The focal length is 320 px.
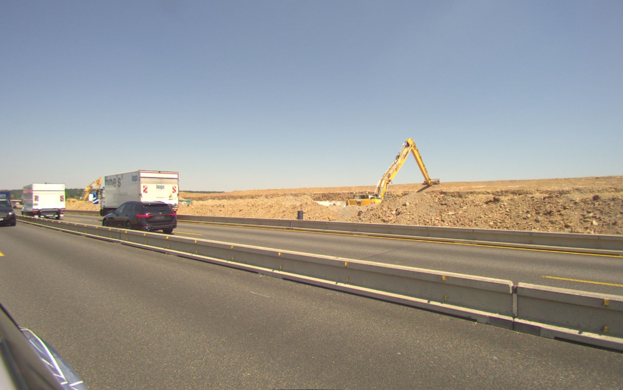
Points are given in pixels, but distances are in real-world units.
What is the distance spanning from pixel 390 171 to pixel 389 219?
1517 cm

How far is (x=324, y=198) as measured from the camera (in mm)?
50955

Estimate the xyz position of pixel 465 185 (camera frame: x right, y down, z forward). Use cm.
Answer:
(1881, -99, 3838)

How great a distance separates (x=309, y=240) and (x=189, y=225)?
202 inches

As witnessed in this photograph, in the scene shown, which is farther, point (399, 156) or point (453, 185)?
point (453, 185)

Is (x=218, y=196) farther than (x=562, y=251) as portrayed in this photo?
Yes

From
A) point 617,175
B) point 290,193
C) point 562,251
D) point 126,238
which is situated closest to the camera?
point 562,251

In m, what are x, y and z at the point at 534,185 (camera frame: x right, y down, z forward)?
(23.62, -0.86, 33.50)

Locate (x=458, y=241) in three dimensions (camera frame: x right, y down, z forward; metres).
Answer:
(4.97, 1.50, 10.58)

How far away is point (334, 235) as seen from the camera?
13.4 meters

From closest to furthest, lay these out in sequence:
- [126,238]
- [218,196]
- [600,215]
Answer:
[126,238] < [600,215] < [218,196]

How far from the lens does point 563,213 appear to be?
1327 cm

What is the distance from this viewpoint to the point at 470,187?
123 feet

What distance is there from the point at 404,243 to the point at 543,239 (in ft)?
12.5

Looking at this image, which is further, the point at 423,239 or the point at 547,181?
the point at 547,181

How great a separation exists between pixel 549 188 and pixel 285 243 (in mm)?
32800

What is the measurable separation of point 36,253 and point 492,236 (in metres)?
13.8

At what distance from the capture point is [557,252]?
8639 millimetres

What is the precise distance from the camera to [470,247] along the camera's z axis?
387 inches

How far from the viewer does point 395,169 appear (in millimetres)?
32301

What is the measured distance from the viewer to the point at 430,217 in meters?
16.5

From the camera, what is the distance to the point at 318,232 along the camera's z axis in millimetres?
14560

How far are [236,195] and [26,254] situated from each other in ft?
190
